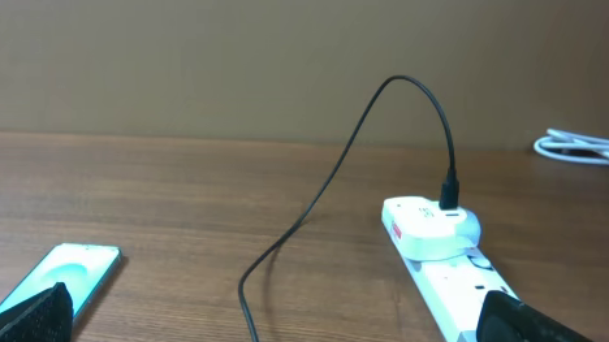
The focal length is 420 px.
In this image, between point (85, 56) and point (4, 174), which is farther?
point (85, 56)

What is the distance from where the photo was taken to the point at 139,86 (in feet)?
2.00

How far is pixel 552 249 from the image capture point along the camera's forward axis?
0.42 meters

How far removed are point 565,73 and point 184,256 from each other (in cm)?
54.4

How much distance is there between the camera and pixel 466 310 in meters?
0.32

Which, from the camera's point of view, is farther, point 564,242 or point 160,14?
point 160,14

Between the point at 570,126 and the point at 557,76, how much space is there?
0.08 meters

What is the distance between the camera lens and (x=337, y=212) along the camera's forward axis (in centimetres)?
46.9

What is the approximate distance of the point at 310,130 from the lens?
2.081 feet

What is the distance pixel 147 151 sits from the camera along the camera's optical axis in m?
0.59

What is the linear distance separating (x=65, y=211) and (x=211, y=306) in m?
0.23

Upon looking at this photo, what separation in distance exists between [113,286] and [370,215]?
0.26 m

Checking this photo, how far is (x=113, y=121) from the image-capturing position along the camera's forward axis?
0.64m

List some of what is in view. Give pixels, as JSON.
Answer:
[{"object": "cable", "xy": [299, 223]}]

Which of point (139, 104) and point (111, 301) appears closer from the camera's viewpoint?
point (111, 301)

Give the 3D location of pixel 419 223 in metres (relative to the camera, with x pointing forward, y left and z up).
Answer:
(0.359, -0.094, -0.043)

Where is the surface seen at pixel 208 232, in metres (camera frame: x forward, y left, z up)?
(0.428, 0.098, -0.062)

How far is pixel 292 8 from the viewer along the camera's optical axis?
0.55m
